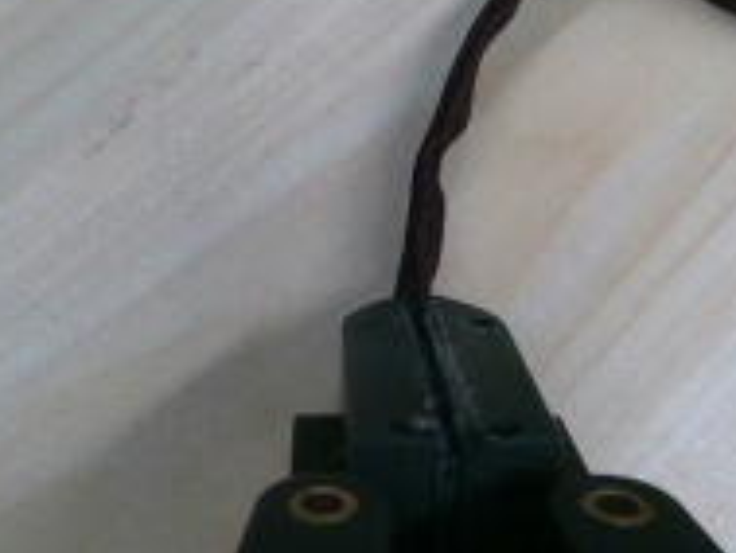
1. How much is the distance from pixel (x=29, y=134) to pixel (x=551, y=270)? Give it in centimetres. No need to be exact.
~7 centimeters
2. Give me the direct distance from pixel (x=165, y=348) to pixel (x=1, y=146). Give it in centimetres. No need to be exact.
~4 centimeters
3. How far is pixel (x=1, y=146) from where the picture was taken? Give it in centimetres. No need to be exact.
~11 centimeters
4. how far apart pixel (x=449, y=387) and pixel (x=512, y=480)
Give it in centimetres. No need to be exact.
~1 centimeter
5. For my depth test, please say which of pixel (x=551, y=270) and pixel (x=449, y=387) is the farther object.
pixel (x=551, y=270)
